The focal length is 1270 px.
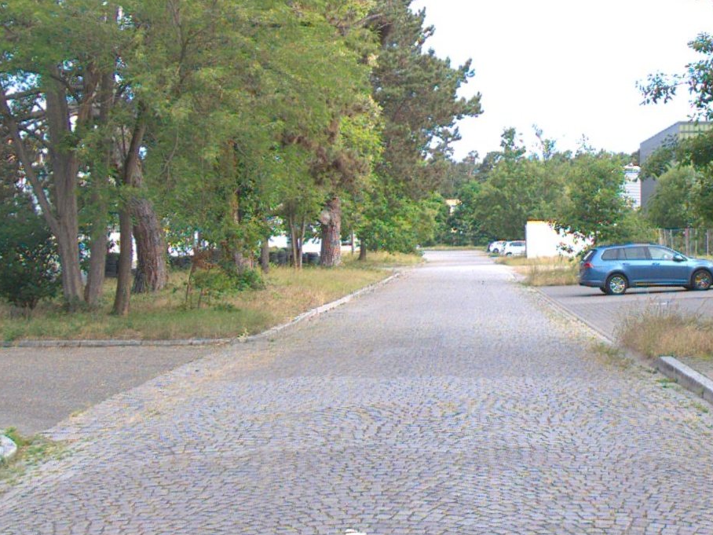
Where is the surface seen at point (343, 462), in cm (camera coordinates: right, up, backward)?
(-9, -133, -916)

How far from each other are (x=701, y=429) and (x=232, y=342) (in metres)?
12.3

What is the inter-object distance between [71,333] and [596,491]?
1483 cm

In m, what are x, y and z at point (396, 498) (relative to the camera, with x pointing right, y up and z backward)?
(0.24, -1.34, -7.77)

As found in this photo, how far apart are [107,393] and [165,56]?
628 cm

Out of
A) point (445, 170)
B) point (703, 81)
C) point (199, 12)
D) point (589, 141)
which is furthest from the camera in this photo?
point (445, 170)

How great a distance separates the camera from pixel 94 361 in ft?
59.2

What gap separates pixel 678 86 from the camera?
18172 millimetres

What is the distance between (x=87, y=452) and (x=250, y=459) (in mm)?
1563

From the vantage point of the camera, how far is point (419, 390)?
13433 mm

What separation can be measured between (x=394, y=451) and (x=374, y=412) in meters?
2.05

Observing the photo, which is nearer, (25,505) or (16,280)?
(25,505)

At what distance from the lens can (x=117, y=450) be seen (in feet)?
33.6

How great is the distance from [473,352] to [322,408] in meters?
6.04

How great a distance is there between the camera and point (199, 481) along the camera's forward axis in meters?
8.77

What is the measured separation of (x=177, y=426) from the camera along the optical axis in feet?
37.3

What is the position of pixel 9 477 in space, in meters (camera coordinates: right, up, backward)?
(-2.53, -1.46, -9.60)

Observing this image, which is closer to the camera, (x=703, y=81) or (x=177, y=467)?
(x=177, y=467)

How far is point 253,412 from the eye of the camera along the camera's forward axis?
12109 millimetres

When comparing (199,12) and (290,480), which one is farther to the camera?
(199,12)

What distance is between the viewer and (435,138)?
211ft

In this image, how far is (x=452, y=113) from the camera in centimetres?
5828

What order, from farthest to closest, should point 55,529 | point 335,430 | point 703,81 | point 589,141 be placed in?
point 589,141, point 703,81, point 335,430, point 55,529
